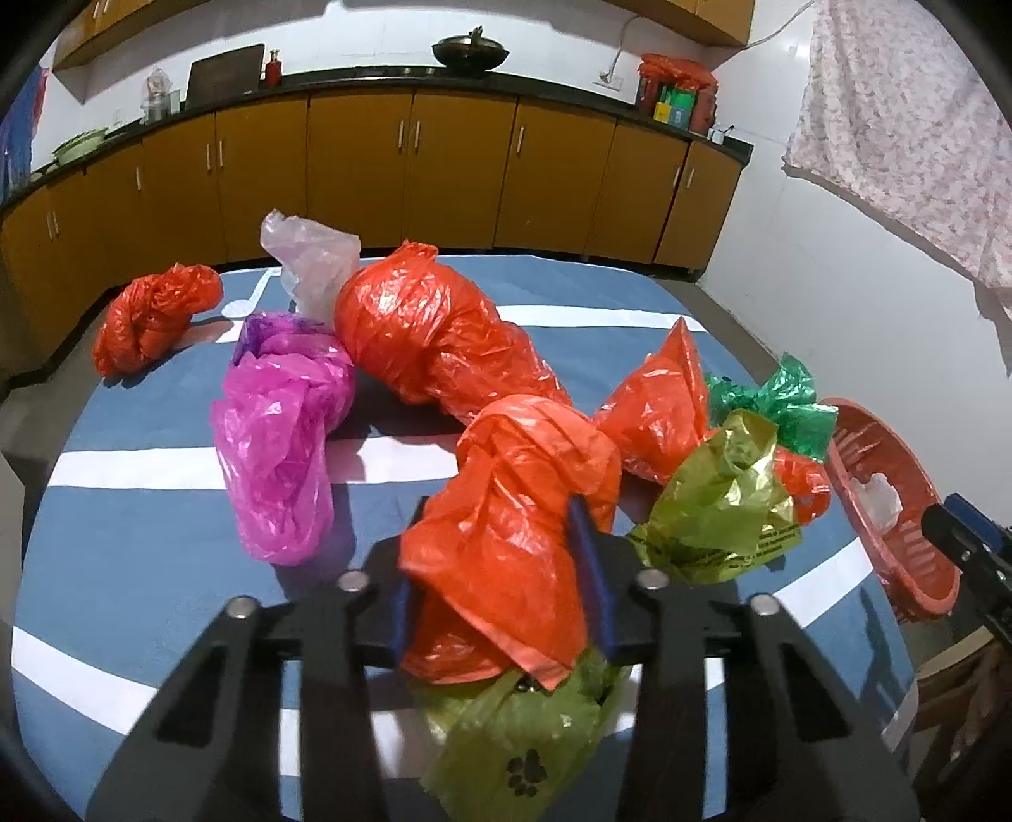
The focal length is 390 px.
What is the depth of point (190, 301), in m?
0.20
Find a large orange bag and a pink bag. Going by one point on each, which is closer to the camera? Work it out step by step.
Large orange bag: pixel (431, 329), depth ≈ 16.2 cm
Pink bag: pixel (279, 430), depth ≈ 12.2 cm
Comparison: 12.2 < 16.2
Closer to the camera: pink bag
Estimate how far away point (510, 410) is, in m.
0.12
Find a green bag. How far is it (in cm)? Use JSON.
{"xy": [778, 405], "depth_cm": 19.4}
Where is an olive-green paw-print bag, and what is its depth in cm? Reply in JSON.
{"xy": [525, 734], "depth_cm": 7.9}
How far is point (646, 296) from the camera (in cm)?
36.7
